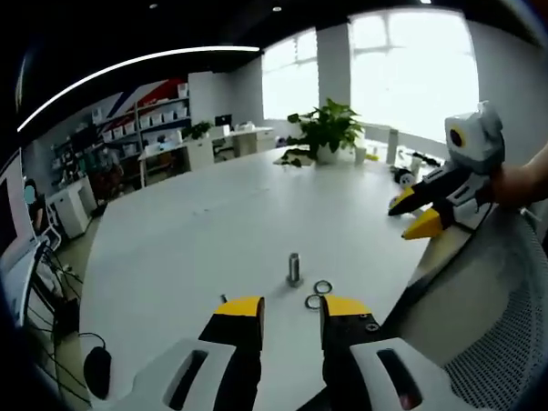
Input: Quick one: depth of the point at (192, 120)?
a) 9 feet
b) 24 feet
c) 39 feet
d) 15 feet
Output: d) 15 feet
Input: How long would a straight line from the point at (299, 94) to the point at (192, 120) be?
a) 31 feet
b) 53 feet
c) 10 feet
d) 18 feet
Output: c) 10 feet
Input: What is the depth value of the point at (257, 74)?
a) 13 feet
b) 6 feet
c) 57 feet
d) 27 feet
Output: a) 13 feet
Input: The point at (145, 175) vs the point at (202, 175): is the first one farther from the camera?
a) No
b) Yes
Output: b) Yes
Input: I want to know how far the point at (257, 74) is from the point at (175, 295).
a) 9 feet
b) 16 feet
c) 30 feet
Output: b) 16 feet
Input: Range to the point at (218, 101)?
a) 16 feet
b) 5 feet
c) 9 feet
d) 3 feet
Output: a) 16 feet
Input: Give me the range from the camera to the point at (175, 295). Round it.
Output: 1 foot
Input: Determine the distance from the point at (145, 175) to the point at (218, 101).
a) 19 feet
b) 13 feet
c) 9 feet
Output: c) 9 feet
